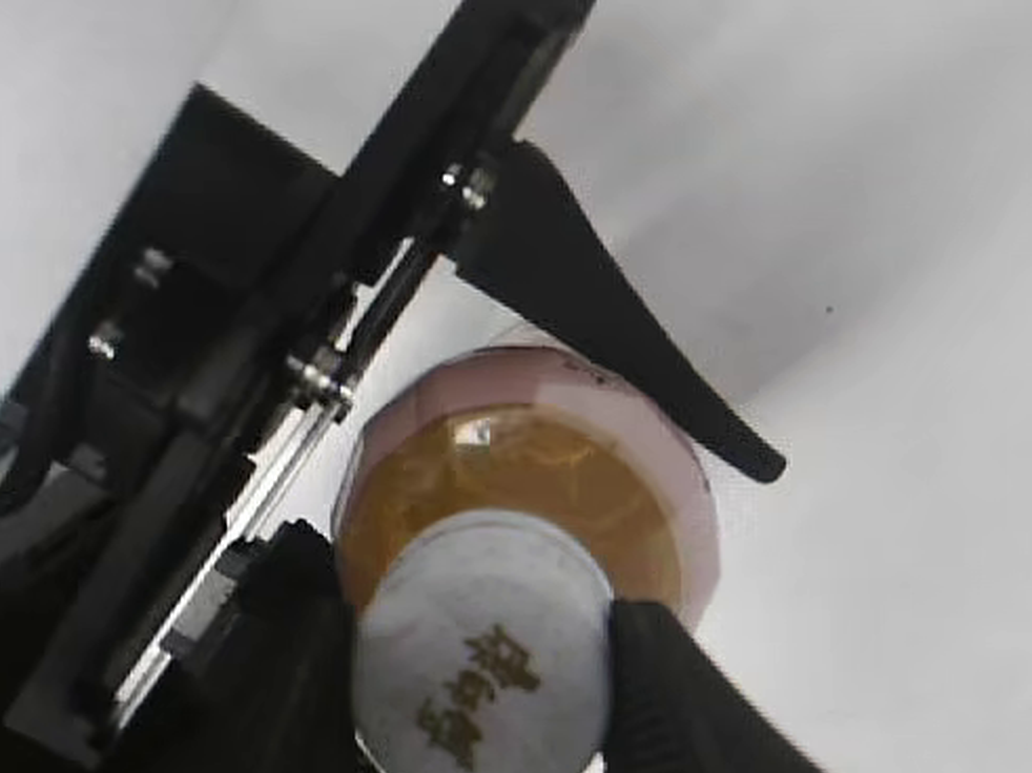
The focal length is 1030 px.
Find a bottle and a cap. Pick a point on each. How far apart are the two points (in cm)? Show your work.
Bottle: pixel (520, 494), depth ~ 14.5 cm
Cap: pixel (482, 656), depth ~ 10.8 cm
Gap in the image plane ~ 1.7 cm
Depth gap = 14.5 - 10.8 = 3.7 cm
Total distance = sqrt(gap in the image plane**2 + depth gap**2) = sqrt(1.7**2 + 3.7**2) = 4.1 cm
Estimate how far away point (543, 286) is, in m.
0.168
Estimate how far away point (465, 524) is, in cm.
11.8
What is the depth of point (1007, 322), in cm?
30.1
